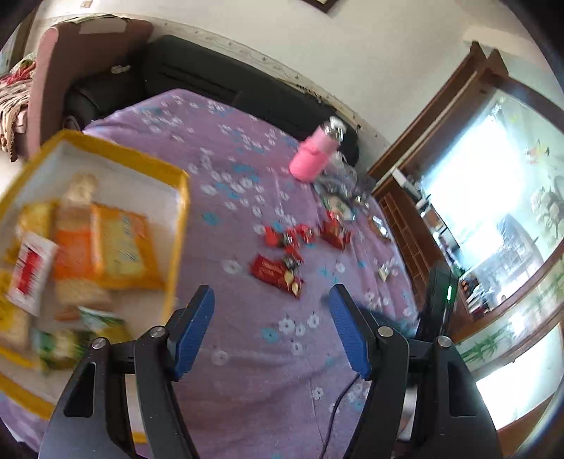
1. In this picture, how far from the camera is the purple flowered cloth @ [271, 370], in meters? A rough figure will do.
0.18 m
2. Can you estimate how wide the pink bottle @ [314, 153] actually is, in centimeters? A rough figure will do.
6 cm
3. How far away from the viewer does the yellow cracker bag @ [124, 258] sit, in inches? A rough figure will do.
6 in
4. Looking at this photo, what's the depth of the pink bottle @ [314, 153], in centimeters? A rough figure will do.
43 cm
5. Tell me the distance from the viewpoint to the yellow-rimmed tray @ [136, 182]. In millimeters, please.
216 mm
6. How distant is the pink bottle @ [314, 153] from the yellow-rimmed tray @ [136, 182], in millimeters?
348 mm
